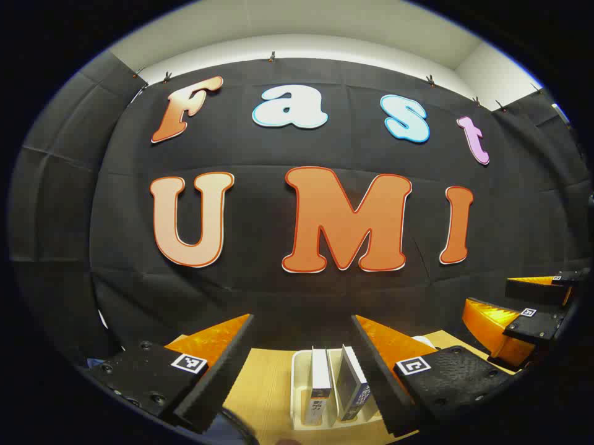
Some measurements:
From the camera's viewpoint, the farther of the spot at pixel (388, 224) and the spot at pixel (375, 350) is the spot at pixel (388, 224).
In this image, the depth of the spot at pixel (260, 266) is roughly 20.5 inches.
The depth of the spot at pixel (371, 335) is 3.9 inches.
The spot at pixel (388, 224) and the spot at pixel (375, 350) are 19.6 inches apart.
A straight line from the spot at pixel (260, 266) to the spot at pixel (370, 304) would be 14.1 inches long.
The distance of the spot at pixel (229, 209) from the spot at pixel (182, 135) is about 13.3 inches.
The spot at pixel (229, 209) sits 20.0 inches from the camera.
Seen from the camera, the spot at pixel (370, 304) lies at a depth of 20.8 inches.
